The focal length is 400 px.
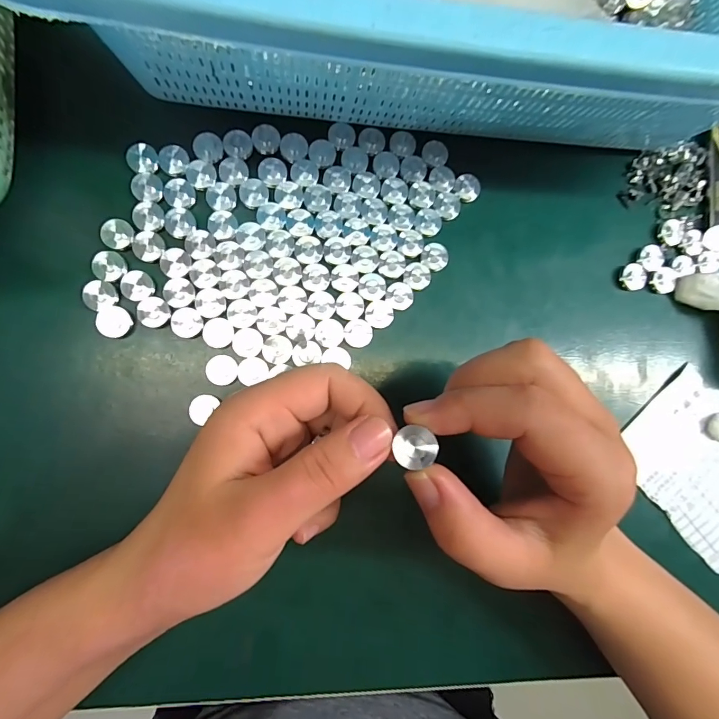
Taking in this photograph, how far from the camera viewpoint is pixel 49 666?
13.3cm

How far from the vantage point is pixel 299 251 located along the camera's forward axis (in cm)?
21.7

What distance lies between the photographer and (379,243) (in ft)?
0.735

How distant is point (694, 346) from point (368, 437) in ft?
0.776

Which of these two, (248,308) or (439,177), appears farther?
(439,177)

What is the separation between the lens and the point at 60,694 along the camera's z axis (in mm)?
143

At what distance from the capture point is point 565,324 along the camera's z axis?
24.1 centimetres

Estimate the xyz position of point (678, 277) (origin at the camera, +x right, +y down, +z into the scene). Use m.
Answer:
(0.195, -0.050, 0.247)

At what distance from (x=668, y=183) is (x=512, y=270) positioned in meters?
0.120

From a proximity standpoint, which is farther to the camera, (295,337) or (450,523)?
(295,337)

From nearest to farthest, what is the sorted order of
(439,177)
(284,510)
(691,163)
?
(284,510), (439,177), (691,163)

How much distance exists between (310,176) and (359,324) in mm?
86

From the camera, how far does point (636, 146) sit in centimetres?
25.1

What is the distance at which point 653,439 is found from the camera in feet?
0.790

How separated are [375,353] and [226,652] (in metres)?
0.164

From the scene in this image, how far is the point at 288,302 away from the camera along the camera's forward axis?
21.4 centimetres

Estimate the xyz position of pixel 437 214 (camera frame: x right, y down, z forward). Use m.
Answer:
(0.044, -0.082, 0.230)

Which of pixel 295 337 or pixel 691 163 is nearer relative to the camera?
pixel 295 337

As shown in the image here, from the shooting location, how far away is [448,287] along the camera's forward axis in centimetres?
23.0

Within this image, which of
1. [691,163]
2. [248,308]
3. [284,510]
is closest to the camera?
[284,510]

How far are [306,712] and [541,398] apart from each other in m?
0.257

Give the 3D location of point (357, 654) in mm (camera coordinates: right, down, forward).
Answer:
(-1, 158, 217)

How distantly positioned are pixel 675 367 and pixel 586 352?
0.058 meters
